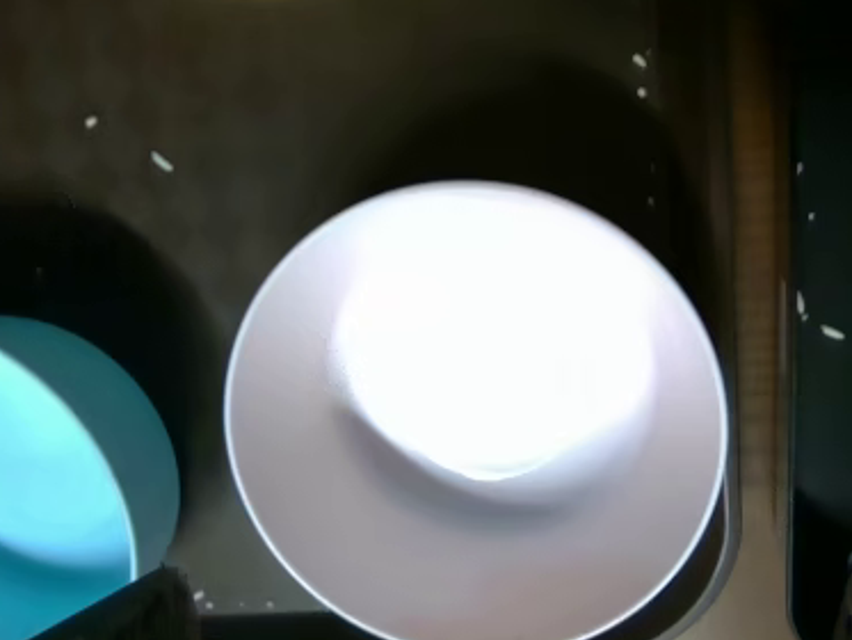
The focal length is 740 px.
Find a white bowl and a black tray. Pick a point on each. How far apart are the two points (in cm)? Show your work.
White bowl: at (476, 403), depth ≈ 22.0 cm
Black tray: at (451, 72), depth ≈ 19.7 cm
Offset across the image ≈ 9.0 cm
Depth offset = 22.0 − 19.7 = 2.3 cm
Distance = √(offset across the image² + depth offset²) = √(9.0² + 2.3²) = 9.3 cm
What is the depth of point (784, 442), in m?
0.216
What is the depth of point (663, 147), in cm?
19.8
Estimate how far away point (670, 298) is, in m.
0.162
